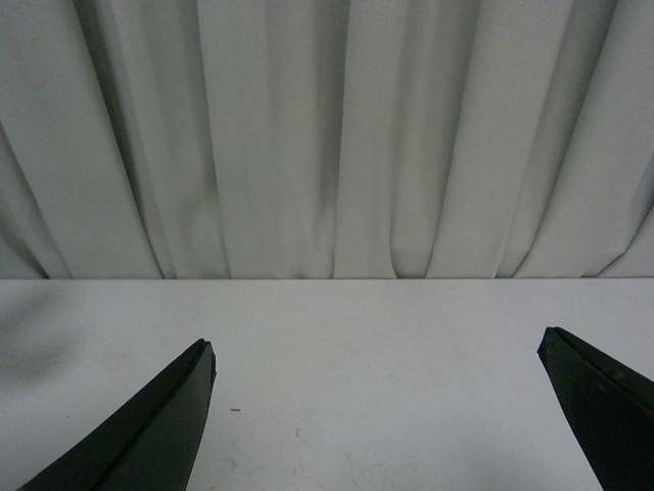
When pixel x=185, y=426 and pixel x=178, y=109 are compared by camera distance, the farther is pixel x=178, y=109.
The image puts the curtain near x=327, y=134 at a depth of 44.1 cm.
Between pixel x=194, y=285 and pixel x=208, y=188, the one that comes first in depth is pixel x=208, y=188.
Looking through the camera, pixel x=325, y=139 is about 44.4 cm away.
From the viewpoint of this photo, pixel x=526, y=163 is 44.5 cm away.
As the crow flies, pixel x=185, y=426 to the curtain near x=327, y=134 is 39.1 cm.
The distance from the camera to pixel x=366, y=150 is 43.1 cm.
